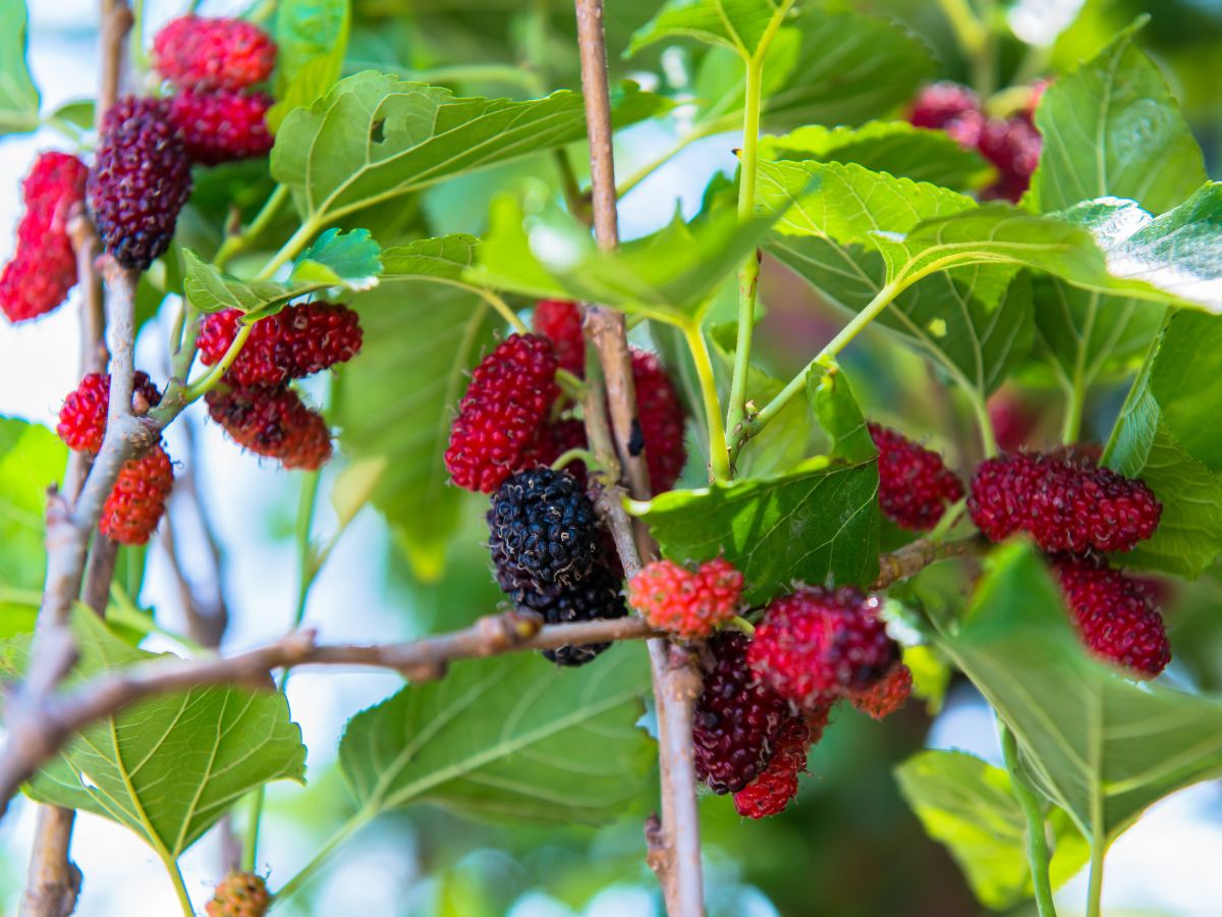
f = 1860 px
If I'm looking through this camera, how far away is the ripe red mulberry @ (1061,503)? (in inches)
9.4 inches

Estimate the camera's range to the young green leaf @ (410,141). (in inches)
10.0 inches

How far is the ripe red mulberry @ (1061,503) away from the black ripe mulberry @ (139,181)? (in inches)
5.2 inches

